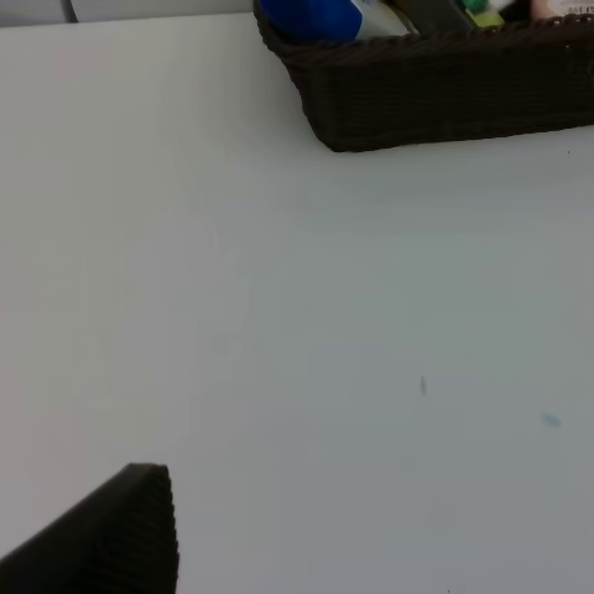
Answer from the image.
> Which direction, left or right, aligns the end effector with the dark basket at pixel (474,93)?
The answer is right.
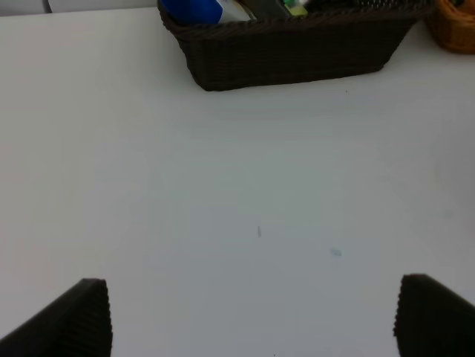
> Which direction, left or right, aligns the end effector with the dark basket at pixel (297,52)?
The answer is right.
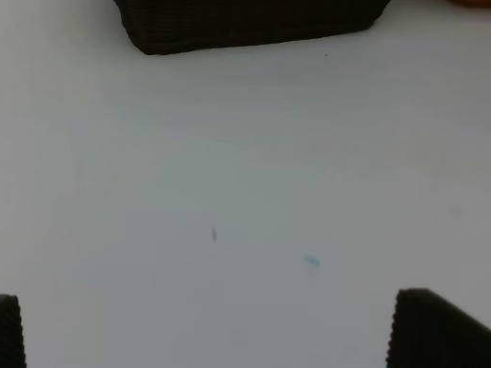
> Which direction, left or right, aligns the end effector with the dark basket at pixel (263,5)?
The answer is right.
